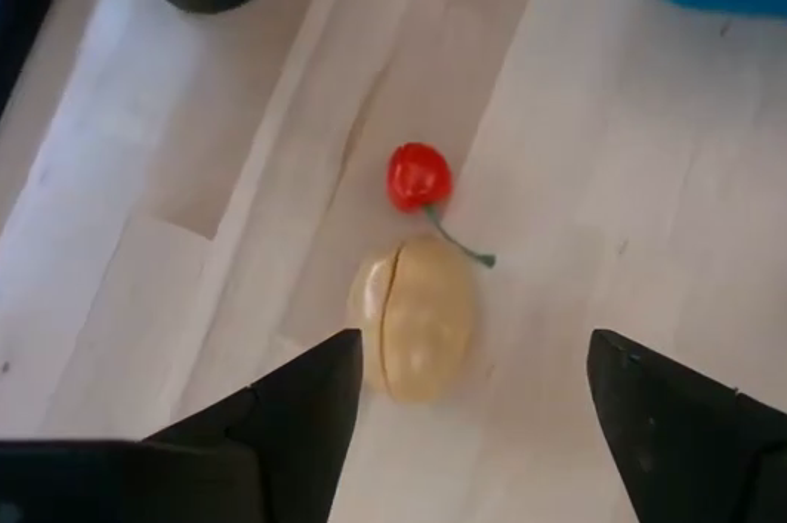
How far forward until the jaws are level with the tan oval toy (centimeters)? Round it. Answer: 4
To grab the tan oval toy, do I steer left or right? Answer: left
